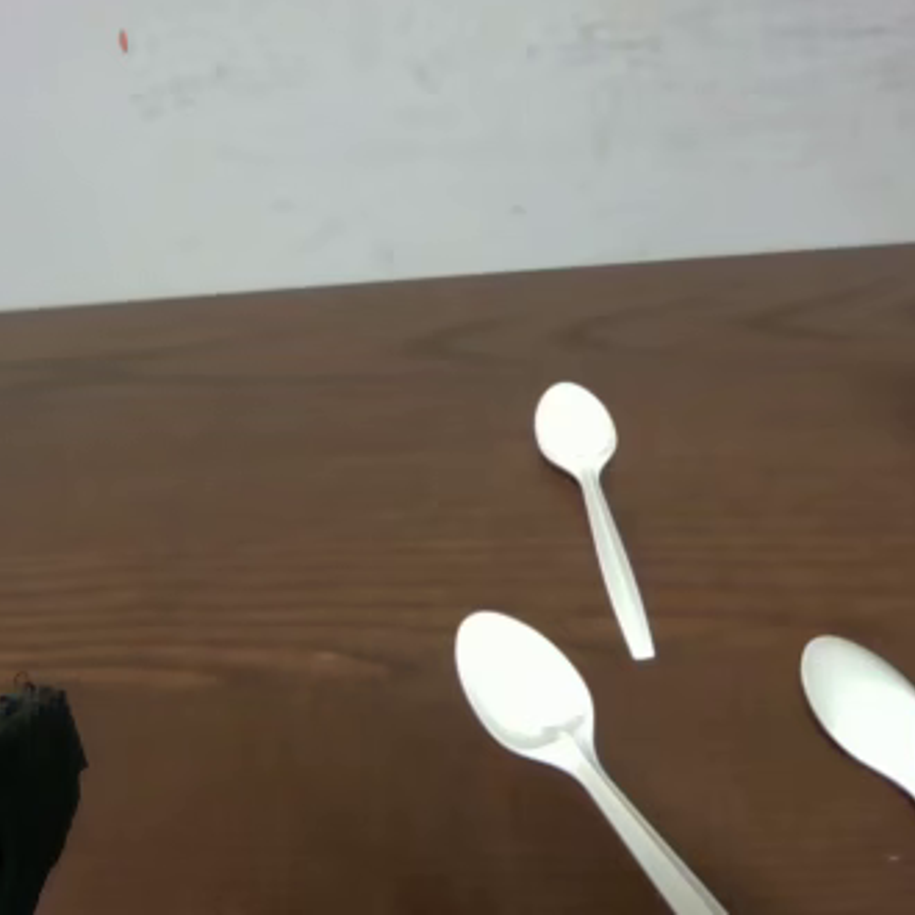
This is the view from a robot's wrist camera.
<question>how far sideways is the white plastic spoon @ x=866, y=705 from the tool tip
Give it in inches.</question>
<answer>right 4.8</answer>
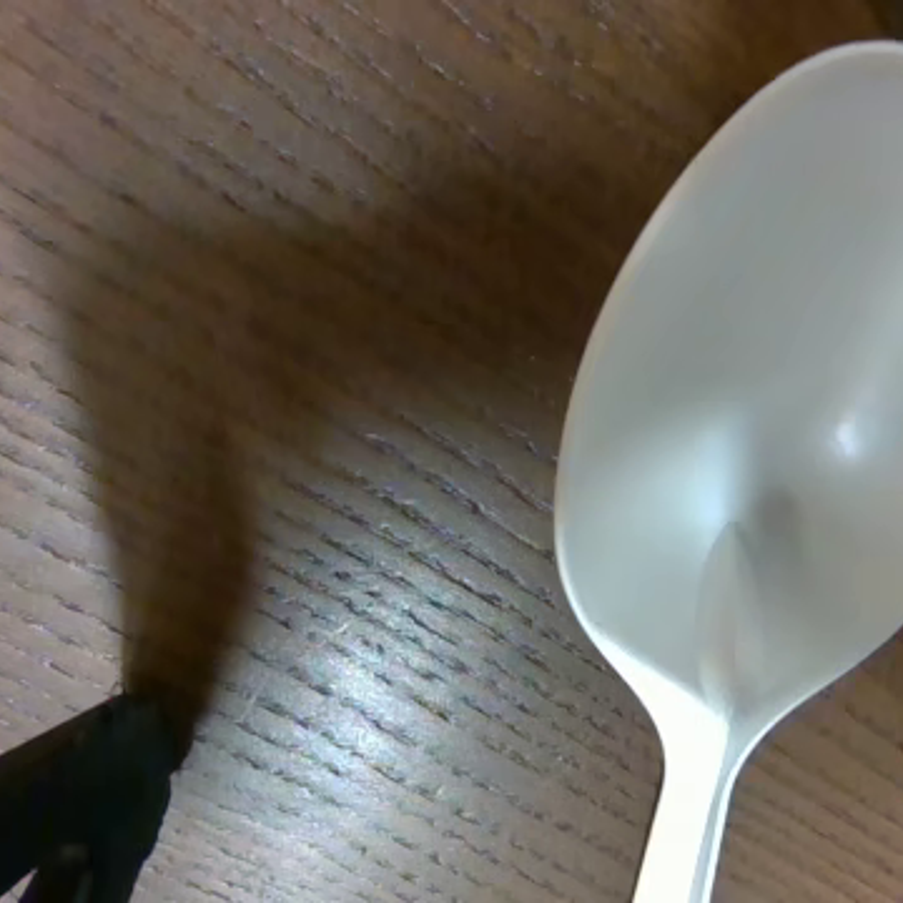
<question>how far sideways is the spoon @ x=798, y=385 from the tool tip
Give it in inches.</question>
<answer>right 1.0</answer>
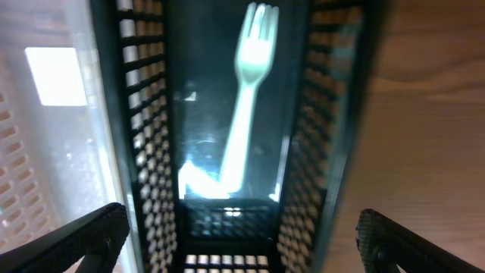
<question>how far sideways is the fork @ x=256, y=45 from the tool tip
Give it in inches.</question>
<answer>right 0.5</answer>
